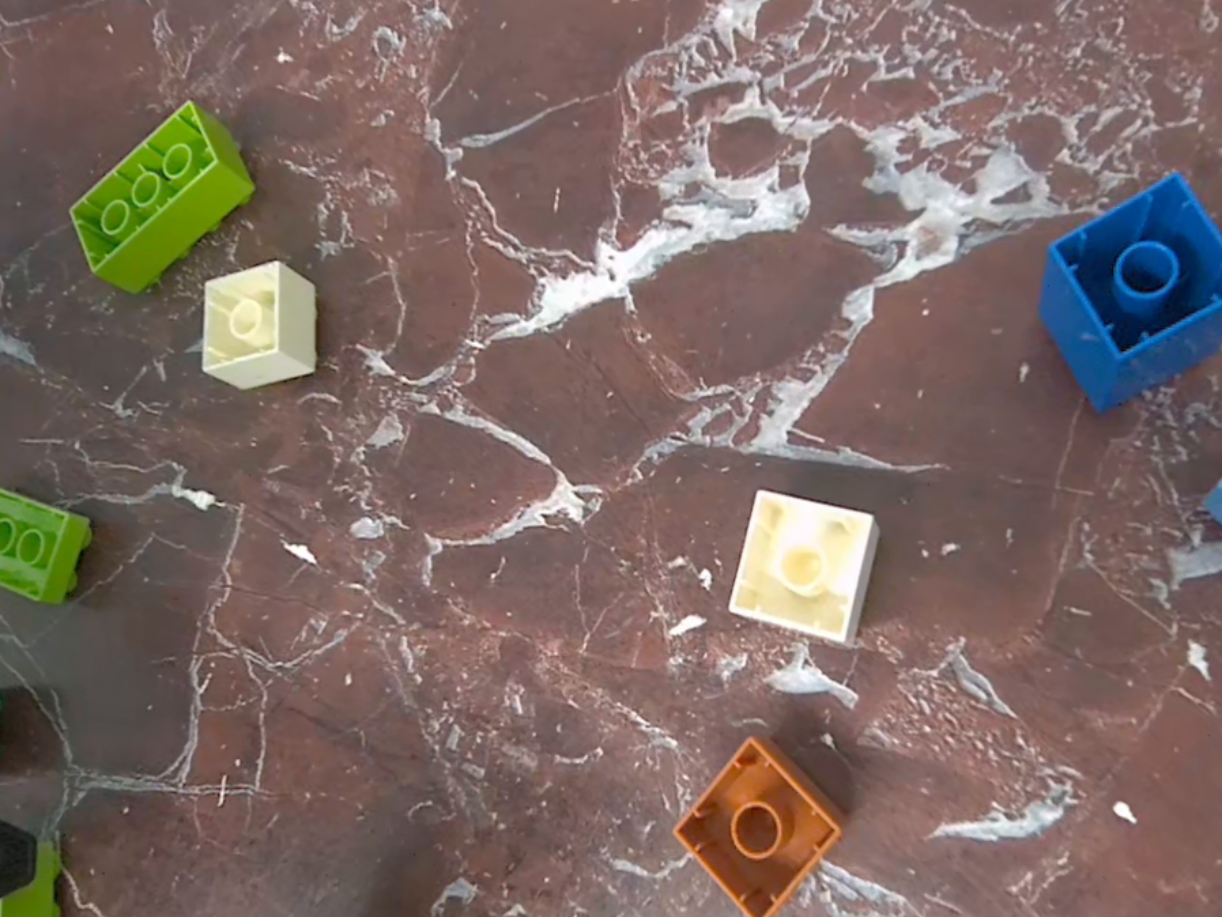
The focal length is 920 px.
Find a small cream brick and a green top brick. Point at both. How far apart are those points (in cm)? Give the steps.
Small cream brick: pixel (260, 304), depth ≈ 31.9 cm
Green top brick: pixel (178, 185), depth ≈ 34.4 cm
Gap across the image ≈ 6.3 cm
Depth gap = 34.4 - 31.9 = 2.5 cm
Distance = sqrt(gap across the image^2 + depth gap^2) = sqrt(6.3^2 + 2.5^2) = 6.8 cm
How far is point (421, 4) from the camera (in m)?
0.348
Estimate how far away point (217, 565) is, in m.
0.331
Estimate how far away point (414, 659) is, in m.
0.299
